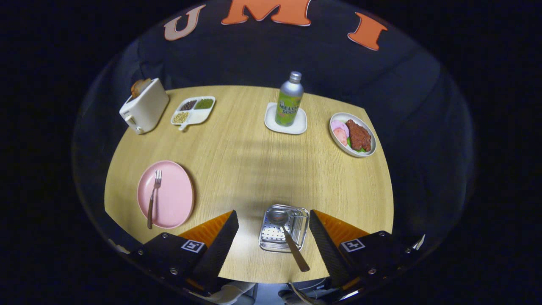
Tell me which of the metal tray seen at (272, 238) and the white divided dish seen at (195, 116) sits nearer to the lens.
the metal tray
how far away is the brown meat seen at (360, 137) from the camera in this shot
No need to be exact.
roughly 39 cm
